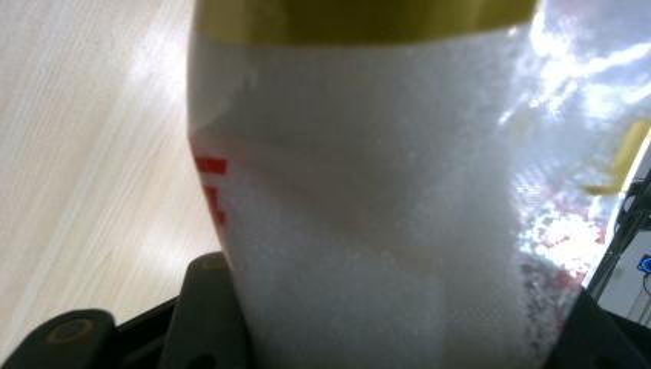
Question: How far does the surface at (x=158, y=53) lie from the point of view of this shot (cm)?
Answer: 22.1 centimetres

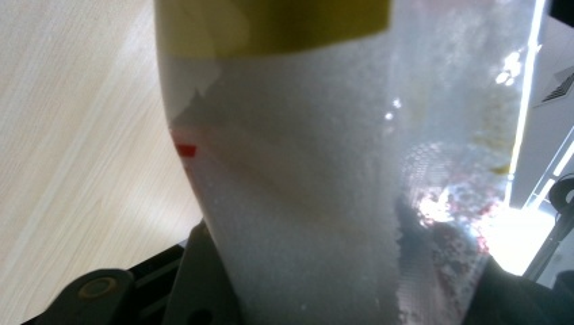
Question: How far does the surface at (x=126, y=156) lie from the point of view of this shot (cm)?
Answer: 29.3 centimetres

